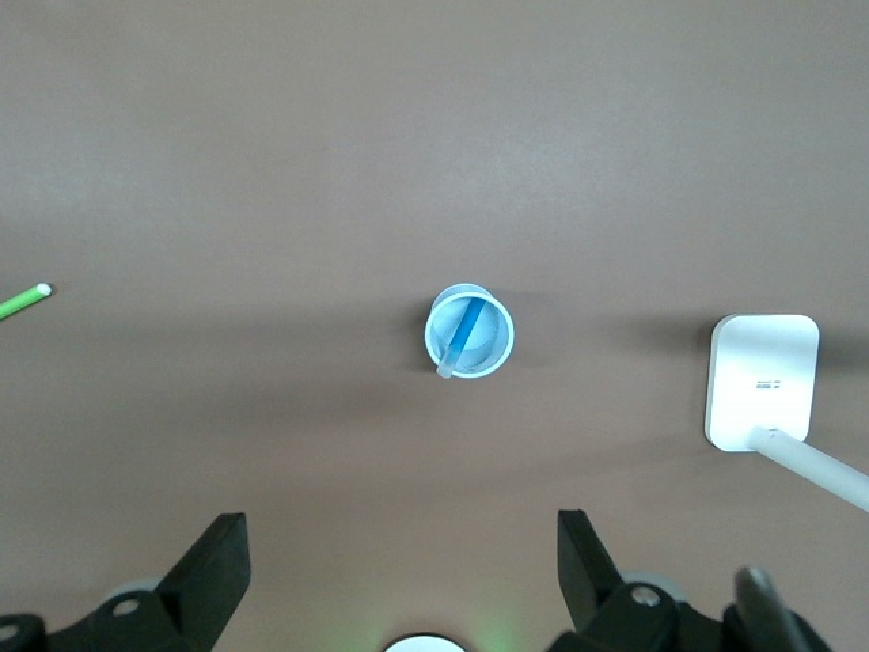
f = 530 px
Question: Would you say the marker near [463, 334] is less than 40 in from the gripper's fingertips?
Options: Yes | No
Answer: Yes

